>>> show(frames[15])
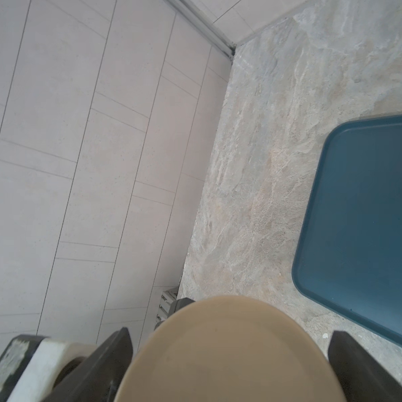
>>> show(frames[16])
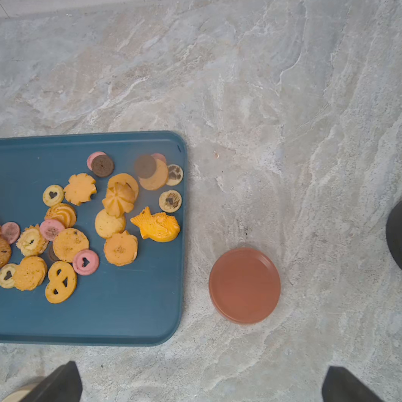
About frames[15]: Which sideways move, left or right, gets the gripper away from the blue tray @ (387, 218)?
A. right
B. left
B
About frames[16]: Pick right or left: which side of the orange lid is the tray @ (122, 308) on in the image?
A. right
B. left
B
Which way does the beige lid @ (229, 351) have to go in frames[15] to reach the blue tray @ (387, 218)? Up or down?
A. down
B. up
B
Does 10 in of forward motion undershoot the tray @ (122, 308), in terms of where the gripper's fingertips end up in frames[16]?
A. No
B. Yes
A
